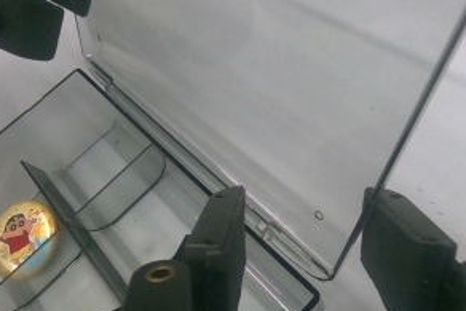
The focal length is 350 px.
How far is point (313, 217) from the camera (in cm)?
17.5
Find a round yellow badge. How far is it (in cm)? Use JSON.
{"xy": [24, 227], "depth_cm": 19.5}
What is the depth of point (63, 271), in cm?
19.0
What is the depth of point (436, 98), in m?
0.189
